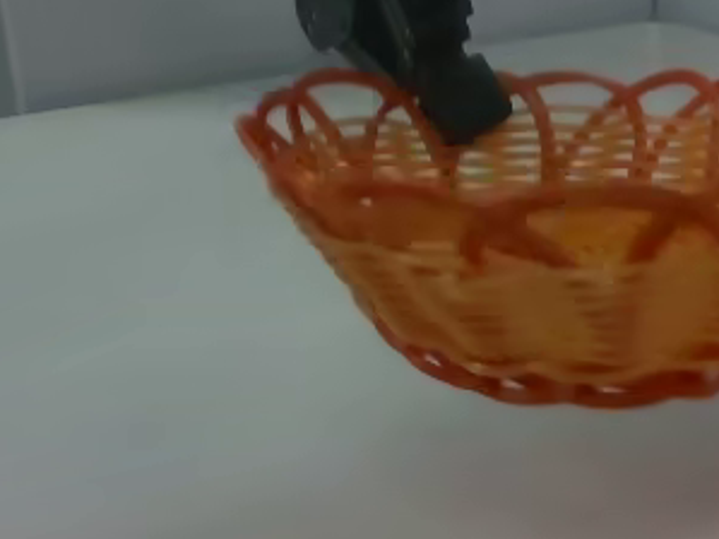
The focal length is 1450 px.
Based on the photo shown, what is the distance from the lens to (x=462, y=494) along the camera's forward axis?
0.383m

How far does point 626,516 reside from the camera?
1.210 feet

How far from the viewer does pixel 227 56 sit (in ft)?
2.759

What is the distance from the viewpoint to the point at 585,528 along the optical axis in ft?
1.195

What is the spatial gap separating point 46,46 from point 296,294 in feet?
1.151

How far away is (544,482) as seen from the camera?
387 mm

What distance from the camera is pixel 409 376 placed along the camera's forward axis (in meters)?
0.453

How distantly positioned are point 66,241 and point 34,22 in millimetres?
252

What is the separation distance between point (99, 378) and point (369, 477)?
11.3 cm

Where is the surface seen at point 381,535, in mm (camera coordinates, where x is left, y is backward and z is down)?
(-5, -366, 67)

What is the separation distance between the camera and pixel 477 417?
42.4cm

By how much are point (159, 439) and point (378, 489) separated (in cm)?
7.3

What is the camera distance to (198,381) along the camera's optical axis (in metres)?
0.459

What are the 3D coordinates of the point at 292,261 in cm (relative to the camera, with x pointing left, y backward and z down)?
(2.6, -55.3, -0.3)

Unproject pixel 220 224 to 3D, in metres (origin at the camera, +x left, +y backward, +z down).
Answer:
(0.058, -0.599, -0.018)

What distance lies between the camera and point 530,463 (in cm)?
39.6
